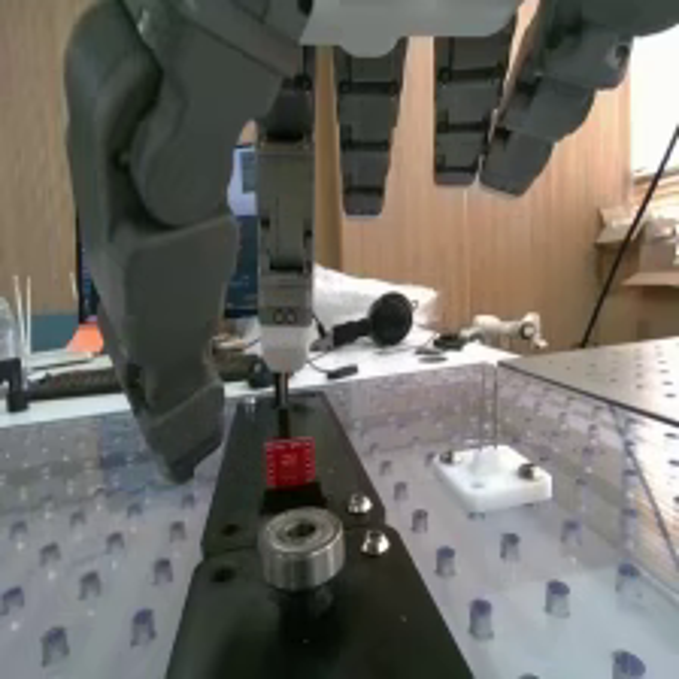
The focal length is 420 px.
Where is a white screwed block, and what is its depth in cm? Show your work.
Position in the image: (492, 477)
Opposite edges: (444, 478), (550, 478)
Size in the image = 550 - 444 = 106 px
Actual size ≈ 4.3 cm
Distance = focal length * actual size / size in the image = 420 * 4.3 / 106 = 17.0 cm
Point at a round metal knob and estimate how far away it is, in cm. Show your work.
Position in the image: (301, 547)
Opposite edges: (259, 548), (344, 548)
Size in the image = 344 - 259 = 85 px
Actual size ≈ 2.3 cm
Distance = focal length * actual size / size in the image = 420 * 2.3 / 85 = 11.4 cm
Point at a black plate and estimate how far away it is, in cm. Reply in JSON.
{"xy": [356, 583], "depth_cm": 12.1}
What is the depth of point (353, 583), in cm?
12.2
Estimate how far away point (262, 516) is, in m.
0.16
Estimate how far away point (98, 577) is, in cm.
15.0
